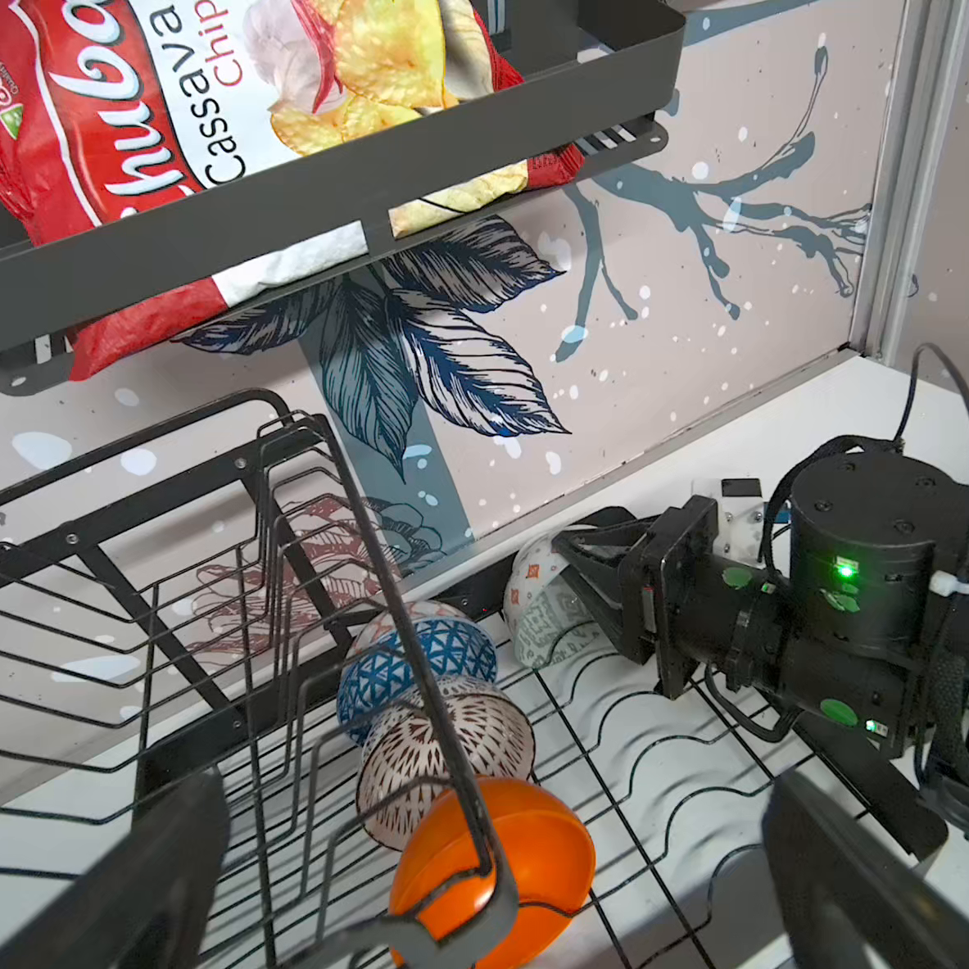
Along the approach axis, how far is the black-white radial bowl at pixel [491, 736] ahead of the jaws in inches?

6.9 in

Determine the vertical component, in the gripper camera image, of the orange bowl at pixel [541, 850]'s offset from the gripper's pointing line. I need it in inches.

down by 8.6 in

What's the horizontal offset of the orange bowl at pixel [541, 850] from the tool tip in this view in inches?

right by 1.2 in

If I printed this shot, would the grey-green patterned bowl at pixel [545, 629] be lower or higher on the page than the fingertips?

higher

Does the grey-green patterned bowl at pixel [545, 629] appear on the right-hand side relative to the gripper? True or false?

true

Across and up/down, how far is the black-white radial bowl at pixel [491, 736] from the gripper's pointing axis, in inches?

right by 0.1 in / down by 7.7 in

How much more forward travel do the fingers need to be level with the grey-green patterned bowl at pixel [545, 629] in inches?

11.5 in

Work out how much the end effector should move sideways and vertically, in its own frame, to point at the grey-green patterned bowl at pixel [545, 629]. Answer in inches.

right by 1.9 in / down by 8.6 in

